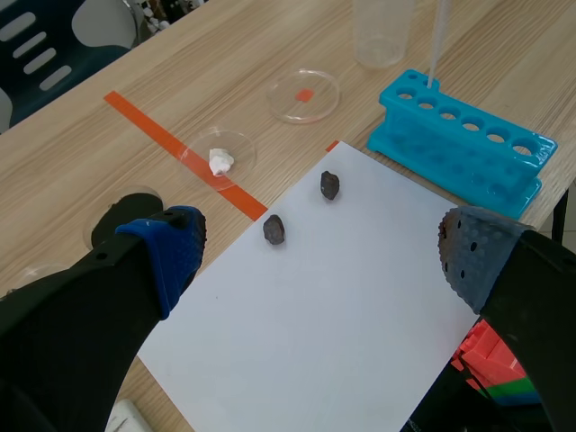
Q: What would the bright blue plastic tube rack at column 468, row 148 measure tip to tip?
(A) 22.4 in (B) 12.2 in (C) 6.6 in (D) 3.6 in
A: (C) 6.6 in
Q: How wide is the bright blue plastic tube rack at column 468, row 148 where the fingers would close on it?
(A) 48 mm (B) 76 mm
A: (B) 76 mm
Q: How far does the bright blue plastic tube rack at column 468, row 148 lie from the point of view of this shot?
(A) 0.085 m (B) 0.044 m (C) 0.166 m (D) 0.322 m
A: (D) 0.322 m
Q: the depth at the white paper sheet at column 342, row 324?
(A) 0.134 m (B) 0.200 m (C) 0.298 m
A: (C) 0.298 m
